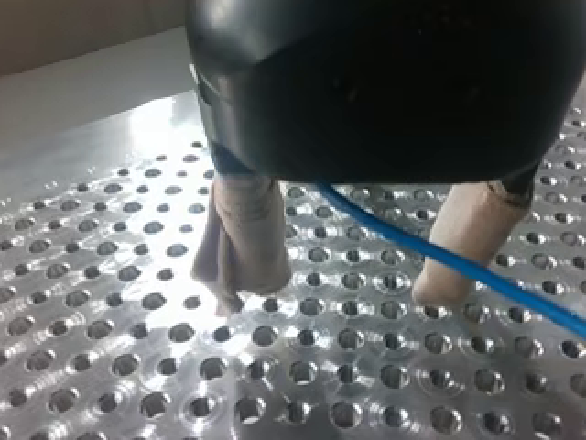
Tell me the distance from the camera to point column 416, row 217.
[A] 108.7 centimeters
[B] 23.2 centimeters
[C] 38.9 centimeters
[D] 65.0 centimeters
[B]

Give the depth of point column 211, row 363 relative to the camera.
[A] 17.8 centimeters
[B] 12.5 centimeters
[A]

Quick one: depth of point column 321, row 393?
[A] 27.1 centimeters
[B] 16.6 centimeters
[B]

Give me the depth of point column 489, row 341.
[A] 10.3 centimeters
[B] 17.6 centimeters
[C] 6.1 centimeters
[D] 3.6 centimeters
[B]

Are the camera and point column 546, row 371 more than 10 centimeters apart?
[A] No
[B] Yes
[B]

Let me know the depth of point column 187, row 395.
[A] 27.6 centimeters
[B] 10.3 centimeters
[C] 16.9 centimeters
[D] 45.2 centimeters
[C]

is point column 136, row 354 further away than 30 centimeters from cam
[A] Yes
[B] No
[B]

